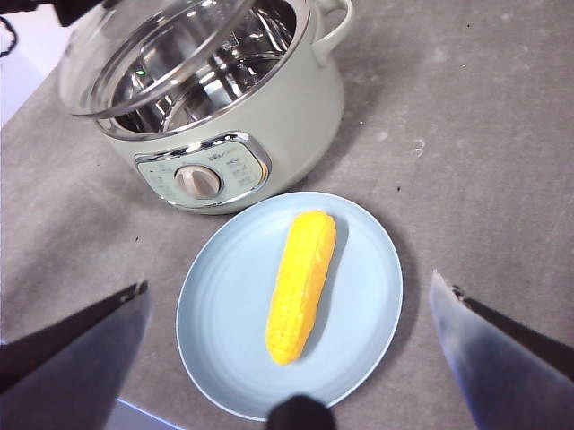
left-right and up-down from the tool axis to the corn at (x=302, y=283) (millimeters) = right: 7, down: 96
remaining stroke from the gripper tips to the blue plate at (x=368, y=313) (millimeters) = 156
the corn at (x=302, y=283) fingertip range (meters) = 0.190
